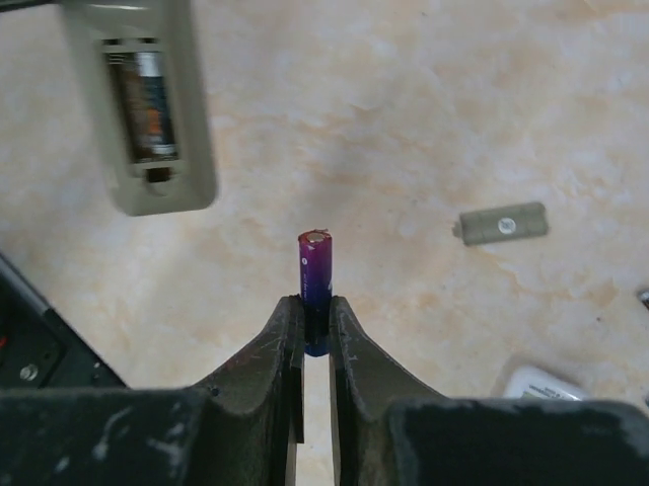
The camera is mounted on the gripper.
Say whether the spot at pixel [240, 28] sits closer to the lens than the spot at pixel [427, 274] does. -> No.
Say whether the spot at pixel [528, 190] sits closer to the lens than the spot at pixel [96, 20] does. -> No.
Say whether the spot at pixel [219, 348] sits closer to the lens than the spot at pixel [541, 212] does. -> No.
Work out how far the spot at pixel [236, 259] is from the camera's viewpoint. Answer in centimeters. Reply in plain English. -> I'd estimate 36.7 cm.
